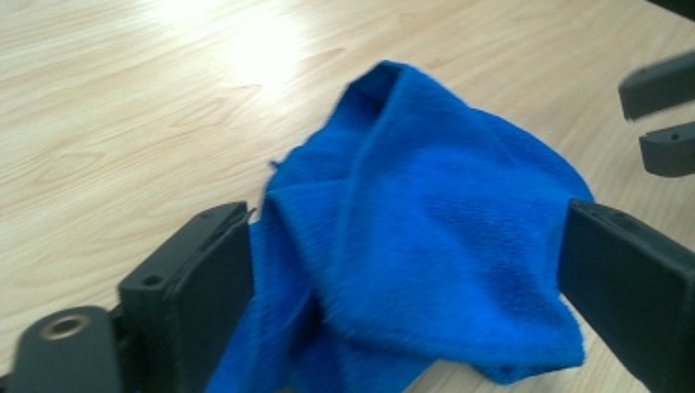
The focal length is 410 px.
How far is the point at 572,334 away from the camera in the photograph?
5.61 inches

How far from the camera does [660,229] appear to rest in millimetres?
218

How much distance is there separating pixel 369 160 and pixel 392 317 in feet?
0.19

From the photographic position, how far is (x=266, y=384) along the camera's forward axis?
0.14 meters

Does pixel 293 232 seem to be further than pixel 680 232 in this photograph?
No

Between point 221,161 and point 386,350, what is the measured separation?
14.3 centimetres

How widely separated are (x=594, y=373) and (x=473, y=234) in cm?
8.3

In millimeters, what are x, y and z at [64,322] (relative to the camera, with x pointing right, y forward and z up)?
(-43, 63, -19)

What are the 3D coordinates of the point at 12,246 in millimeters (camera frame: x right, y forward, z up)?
(-147, 182, -22)

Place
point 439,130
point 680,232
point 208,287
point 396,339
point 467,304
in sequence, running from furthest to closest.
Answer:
1. point 680,232
2. point 439,130
3. point 467,304
4. point 396,339
5. point 208,287

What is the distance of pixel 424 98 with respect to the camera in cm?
16.7

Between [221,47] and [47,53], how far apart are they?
10.7 centimetres

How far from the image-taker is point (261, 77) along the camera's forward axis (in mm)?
268

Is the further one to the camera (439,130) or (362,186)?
(439,130)

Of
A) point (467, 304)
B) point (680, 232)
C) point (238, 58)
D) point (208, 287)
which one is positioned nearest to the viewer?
point (208, 287)

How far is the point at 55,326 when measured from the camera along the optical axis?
6.3cm

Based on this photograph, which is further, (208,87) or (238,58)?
(238,58)

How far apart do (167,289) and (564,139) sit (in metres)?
0.26

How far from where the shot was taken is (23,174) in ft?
0.68

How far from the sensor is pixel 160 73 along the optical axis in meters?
0.26

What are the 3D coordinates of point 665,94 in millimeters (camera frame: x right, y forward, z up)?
(145, 178, 46)

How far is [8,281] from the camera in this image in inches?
6.77

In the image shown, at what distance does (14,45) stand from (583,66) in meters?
0.40
